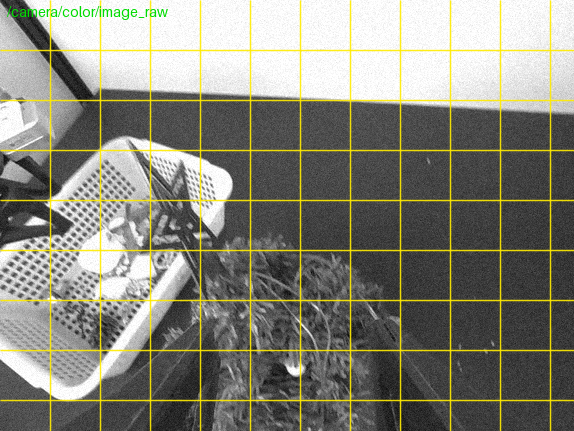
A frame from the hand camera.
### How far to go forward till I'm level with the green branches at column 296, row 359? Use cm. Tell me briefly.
Close to 10.8 cm.

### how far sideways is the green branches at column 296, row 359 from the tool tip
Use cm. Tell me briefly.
Around 0.4 cm right.

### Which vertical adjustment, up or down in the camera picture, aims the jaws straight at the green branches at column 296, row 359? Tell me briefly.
Down, in the image.

